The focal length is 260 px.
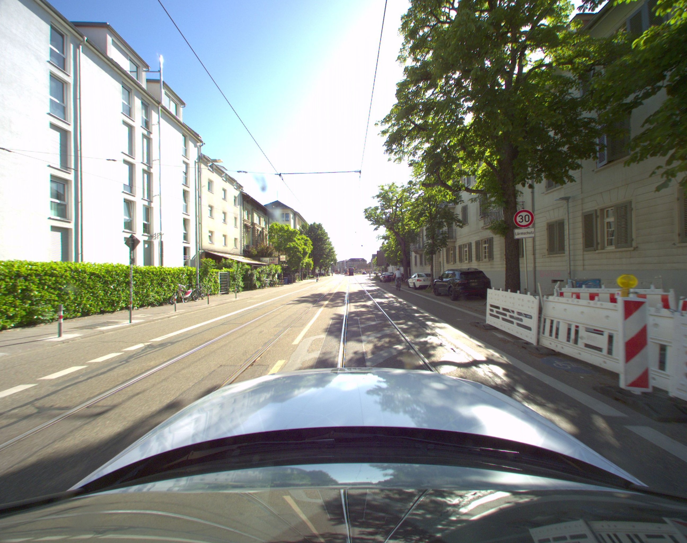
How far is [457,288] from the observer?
12736 mm

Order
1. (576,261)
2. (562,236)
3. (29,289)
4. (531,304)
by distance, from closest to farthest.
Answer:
(531,304) < (29,289) < (576,261) < (562,236)

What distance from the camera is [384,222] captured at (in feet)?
82.9

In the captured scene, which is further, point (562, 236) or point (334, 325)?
point (562, 236)

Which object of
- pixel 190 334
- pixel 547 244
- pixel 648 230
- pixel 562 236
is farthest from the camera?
pixel 547 244

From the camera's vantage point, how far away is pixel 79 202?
1484 centimetres

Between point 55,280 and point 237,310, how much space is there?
571 cm

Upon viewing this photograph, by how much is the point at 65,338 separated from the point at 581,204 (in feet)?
61.4

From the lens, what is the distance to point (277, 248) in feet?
141

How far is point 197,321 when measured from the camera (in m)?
8.71

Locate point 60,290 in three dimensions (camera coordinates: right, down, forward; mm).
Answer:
(-9737, 681, 8693)

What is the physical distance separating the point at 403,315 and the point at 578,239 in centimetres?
932

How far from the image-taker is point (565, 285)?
634cm

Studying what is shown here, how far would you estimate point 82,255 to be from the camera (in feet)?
49.0

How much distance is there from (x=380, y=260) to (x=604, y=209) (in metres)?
43.0

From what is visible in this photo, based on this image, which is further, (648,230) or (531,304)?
(648,230)

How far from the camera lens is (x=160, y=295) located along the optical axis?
13189 mm

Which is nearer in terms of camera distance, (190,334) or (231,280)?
(190,334)

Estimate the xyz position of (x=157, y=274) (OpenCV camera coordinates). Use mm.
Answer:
(-9660, 233, 13000)

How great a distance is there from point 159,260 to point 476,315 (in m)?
22.7

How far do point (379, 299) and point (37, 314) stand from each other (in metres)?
13.0

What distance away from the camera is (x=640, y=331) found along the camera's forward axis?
10.2 ft

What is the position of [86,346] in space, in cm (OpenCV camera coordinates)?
(-599, 174, 588)
